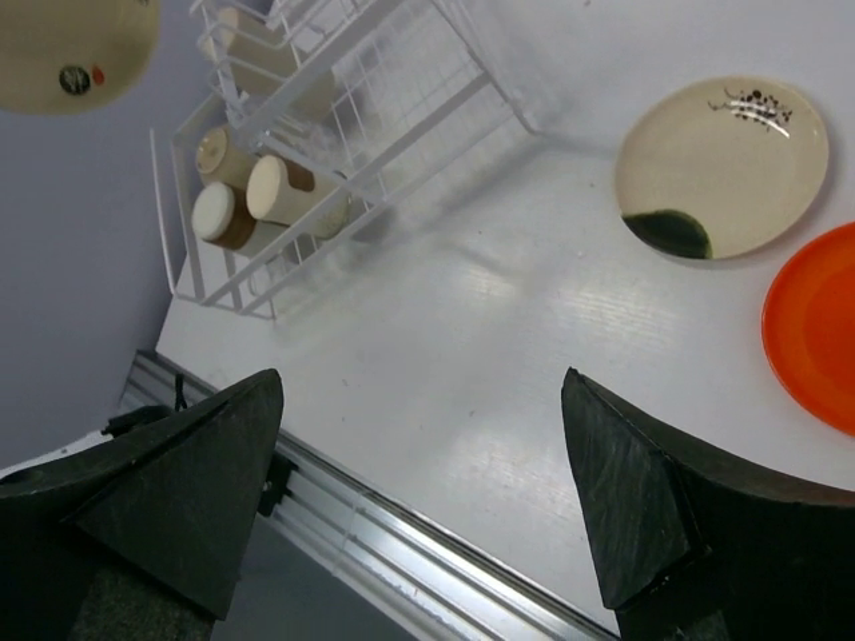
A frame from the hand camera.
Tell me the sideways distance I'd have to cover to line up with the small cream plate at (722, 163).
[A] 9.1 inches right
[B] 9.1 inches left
A
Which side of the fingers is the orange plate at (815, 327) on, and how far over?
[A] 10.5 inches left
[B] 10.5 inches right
B
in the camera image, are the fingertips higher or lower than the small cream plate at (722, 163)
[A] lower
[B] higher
A
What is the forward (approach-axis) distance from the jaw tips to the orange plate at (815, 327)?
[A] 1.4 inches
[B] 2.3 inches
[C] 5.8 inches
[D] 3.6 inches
C
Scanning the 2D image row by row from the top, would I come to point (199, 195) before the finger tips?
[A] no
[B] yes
B
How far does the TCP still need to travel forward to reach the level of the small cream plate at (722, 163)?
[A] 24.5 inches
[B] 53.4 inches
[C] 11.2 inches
C
